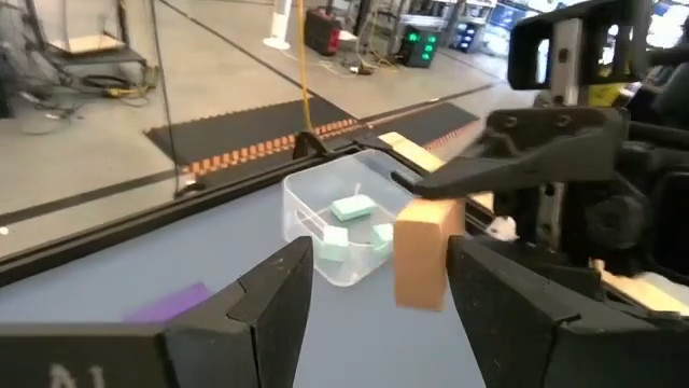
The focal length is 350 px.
**Question:** left or right for the salmon block
**Answer:** The salmon block is positioned to the gripper's right.

